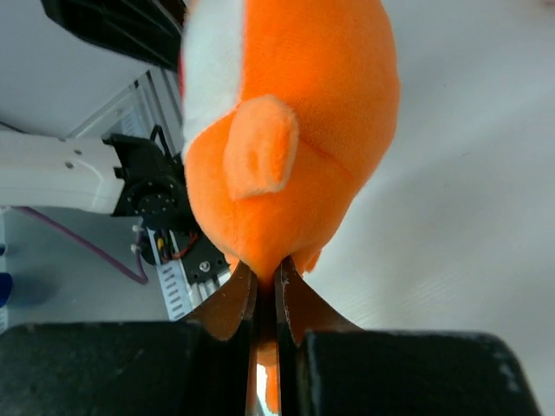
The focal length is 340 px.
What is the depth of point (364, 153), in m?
0.131
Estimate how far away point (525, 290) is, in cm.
29.5
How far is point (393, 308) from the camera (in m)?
0.337
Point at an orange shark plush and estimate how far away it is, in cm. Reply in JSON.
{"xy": [291, 88], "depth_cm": 11.7}
